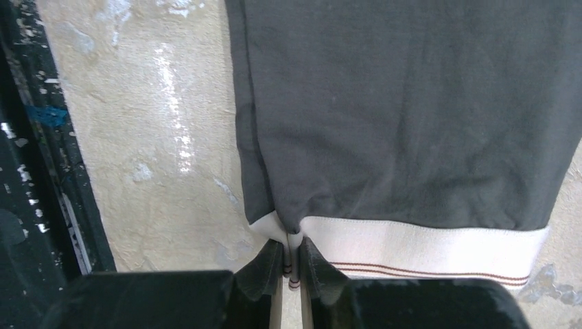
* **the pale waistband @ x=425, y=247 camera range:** 6.5 in
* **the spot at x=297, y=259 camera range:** 5.6 in
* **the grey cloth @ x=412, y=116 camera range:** 5.4 in
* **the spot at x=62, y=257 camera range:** 5.8 in
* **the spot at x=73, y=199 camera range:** 5.5 in
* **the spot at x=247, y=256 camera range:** 6.3 in
